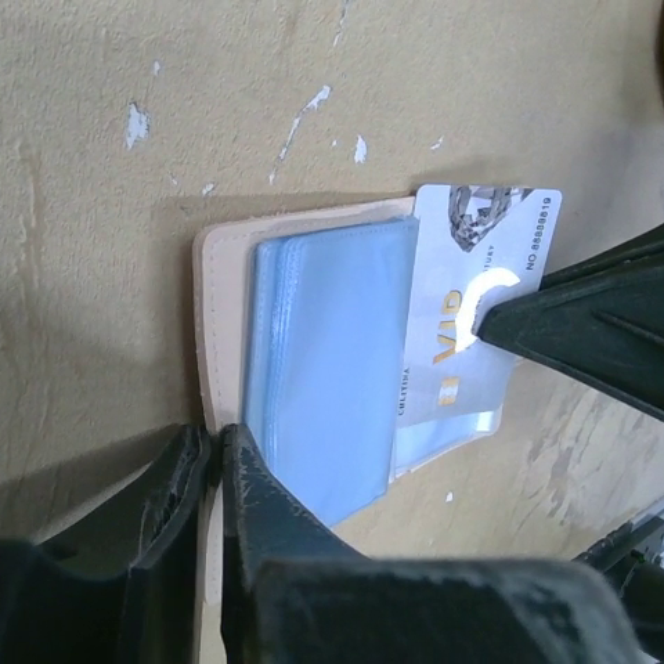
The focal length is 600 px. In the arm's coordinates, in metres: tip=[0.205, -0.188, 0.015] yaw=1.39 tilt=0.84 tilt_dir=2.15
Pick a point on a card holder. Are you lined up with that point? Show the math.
Card holder: pixel (331, 275)
Going straight down, the gripper lands at: (195, 425)
Gap right in the image: about 0.037 m
Gap up in the image: about 0.037 m
Image right, in the arm's axes = (cos(yaw), sin(yaw)) = (cos(1.39), sin(1.39)) = (0.180, 0.984)
Image up, in the arm's axes = (-sin(yaw), cos(yaw)) = (-0.984, 0.180)
Move = gap right * image right + gap up * image up = 0.037 * (0.180, 0.984) + 0.037 * (-0.984, 0.180) = (-0.030, 0.043) m
Goal = tip + move = (0.205, -0.188) + (-0.030, 0.043) = (0.175, -0.145) m
Distance to move = sqrt((-0.030)^2 + 0.043^2) = 0.052 m
Lined up (within 0.02 m)? 0.052 >= 0.02, so no
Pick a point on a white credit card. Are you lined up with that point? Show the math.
White credit card: pixel (486, 224)
Going straight down, the gripper lands at: (195, 425)
Gap right in the image: about 0.109 m
Gap up in the image: about 0.046 m
Image right, in the arm's axes = (cos(yaw), sin(yaw)) = (cos(1.39), sin(1.39)) = (0.180, 0.984)
Image up, in the arm's axes = (-sin(yaw), cos(yaw)) = (-0.984, 0.180)
Move = gap right * image right + gap up * image up = 0.109 * (0.180, 0.984) + 0.046 * (-0.984, 0.180) = (-0.026, 0.116) m
Goal = tip + move = (0.205, -0.188) + (-0.026, 0.116) = (0.179, -0.072) m
Distance to move = sqrt((-0.026)^2 + 0.116^2) = 0.119 m
Lined up (within 0.02 m)? 0.119 >= 0.02, so no
